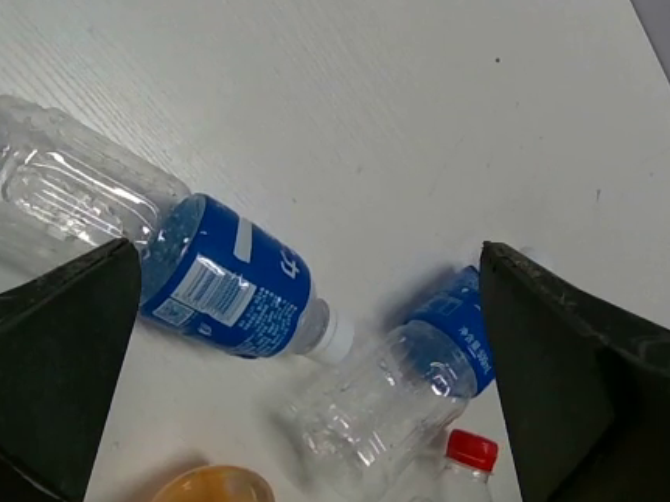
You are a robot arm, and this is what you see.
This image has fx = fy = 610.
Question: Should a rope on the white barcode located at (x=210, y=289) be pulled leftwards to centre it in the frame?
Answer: No.

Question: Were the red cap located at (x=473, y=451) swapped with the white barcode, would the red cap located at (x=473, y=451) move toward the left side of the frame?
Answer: Yes.

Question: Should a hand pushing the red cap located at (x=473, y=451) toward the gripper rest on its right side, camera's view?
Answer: Yes.

